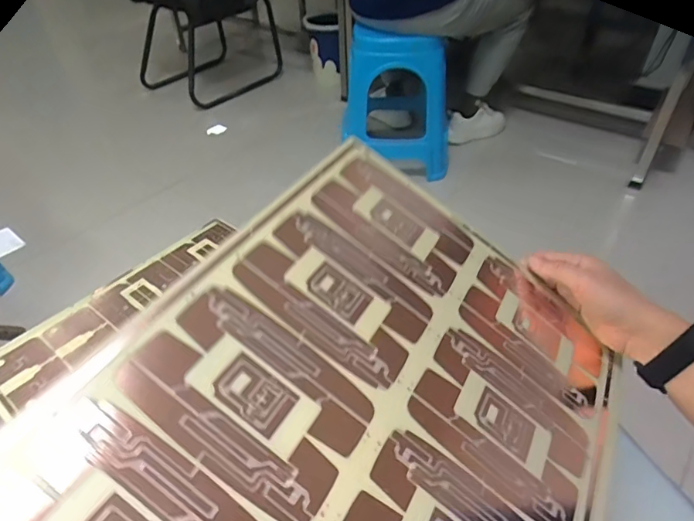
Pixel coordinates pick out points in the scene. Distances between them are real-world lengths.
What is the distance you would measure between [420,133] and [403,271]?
144.4 centimetres

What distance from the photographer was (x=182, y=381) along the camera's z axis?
0.292m

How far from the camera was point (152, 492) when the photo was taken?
0.837ft

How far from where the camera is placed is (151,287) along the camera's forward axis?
0.595 m

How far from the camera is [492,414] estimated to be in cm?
36.0

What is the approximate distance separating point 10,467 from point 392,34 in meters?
1.363

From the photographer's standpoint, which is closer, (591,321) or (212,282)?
(212,282)

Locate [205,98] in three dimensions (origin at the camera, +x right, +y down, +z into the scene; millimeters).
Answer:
(-688, -790, 2339)

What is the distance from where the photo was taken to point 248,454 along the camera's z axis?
11.09 inches

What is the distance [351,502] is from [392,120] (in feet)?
5.292

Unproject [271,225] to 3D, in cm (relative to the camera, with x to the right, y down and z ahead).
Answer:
(-6.0, -2.8, 38.2)

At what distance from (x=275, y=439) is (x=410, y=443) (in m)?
0.092

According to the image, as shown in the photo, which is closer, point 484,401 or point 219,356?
point 219,356

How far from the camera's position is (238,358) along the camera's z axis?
1.023ft

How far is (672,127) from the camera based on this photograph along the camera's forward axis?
4.957ft

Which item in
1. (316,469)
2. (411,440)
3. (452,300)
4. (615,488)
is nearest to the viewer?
(316,469)

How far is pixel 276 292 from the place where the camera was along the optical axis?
0.350 m

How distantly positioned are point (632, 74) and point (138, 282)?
2026mm

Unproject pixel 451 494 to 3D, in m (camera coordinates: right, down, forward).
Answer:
(0.068, 0.153, 0.313)

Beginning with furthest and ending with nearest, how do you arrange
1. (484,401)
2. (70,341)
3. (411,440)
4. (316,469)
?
(70,341), (484,401), (411,440), (316,469)

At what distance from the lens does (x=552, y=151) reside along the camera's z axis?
176.7 cm

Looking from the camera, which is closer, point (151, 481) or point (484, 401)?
point (151, 481)

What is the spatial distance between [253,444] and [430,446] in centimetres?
12.1
